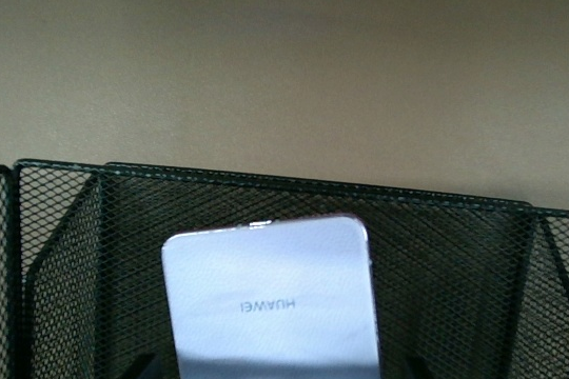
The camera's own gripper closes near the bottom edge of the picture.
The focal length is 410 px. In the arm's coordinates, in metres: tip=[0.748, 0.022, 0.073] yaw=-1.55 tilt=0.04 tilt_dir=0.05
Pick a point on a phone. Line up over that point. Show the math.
Phone: pixel (273, 333)
Going straight down, the gripper lands at: (285, 366)
Error right in the picture ≈ -0.003 m
Error up in the picture ≈ 0.022 m
Picture right, in the arm's axes = (cos(yaw), sin(yaw)) = (cos(-1.55), sin(-1.55)) = (0.021, -1.000)
Picture up, in the arm's axes = (-sin(yaw), cos(yaw)) = (1.000, 0.021)
Move = error right · picture right + error up · picture up = -0.003 · (0.021, -1.000) + 0.022 · (1.000, 0.021) = (0.022, 0.003) m
New position = tip + move = (0.748, 0.022) + (0.022, 0.003) = (0.770, 0.025) m
Distance to move = √(0.022² + 0.003²) = 0.022 m
Lined up already (within 0.02 m)? 0.022 ≥ 0.02, so no
